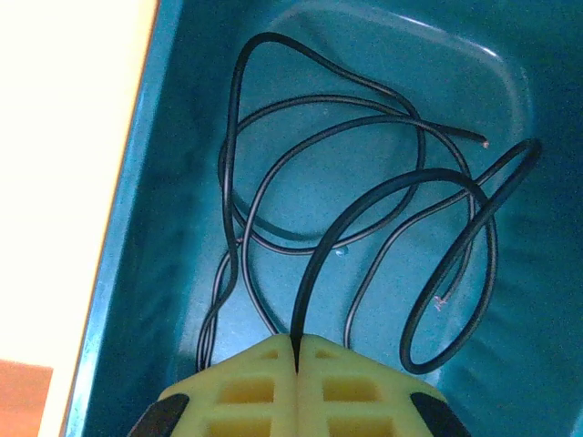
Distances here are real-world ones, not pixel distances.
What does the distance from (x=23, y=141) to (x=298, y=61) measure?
0.405ft

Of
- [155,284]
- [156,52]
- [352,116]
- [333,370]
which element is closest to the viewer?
[333,370]

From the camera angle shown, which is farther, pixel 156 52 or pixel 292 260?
pixel 292 260

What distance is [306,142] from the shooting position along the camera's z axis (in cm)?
15.4

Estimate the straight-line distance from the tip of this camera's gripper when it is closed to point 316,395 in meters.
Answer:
0.031

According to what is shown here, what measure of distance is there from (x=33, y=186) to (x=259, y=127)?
102 mm

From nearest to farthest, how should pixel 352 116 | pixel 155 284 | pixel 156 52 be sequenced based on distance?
pixel 156 52 → pixel 155 284 → pixel 352 116

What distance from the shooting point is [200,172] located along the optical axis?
0.497 feet

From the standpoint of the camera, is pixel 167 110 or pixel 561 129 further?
pixel 561 129

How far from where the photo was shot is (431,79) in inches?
6.29

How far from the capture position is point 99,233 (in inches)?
3.88

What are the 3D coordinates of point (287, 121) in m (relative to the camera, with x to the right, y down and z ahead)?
(-0.002, -0.044, 0.158)

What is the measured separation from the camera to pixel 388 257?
172mm

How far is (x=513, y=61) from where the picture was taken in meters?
0.155

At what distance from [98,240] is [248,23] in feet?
0.336

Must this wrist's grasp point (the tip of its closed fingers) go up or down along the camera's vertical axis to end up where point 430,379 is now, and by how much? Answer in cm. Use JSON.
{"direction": "down", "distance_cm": 4.5}

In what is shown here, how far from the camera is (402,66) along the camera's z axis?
158 mm

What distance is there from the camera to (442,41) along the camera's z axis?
0.156 m

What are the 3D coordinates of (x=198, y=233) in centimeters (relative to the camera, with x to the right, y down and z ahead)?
(-4.3, 0.5, 16.1)

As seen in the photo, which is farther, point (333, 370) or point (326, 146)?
point (326, 146)

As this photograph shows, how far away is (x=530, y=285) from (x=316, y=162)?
0.105 m

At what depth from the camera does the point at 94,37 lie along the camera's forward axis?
14.8 cm

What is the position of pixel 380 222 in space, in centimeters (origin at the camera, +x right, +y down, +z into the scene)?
(3.9, 0.0, 16.0)

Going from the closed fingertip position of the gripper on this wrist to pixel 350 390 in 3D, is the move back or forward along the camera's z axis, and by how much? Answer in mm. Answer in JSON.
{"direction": "back", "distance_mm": 21}

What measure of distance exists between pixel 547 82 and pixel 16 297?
0.828ft

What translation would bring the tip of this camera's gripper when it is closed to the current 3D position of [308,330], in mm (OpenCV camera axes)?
(6, 19, 81)

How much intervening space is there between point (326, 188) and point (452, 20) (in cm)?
8.7
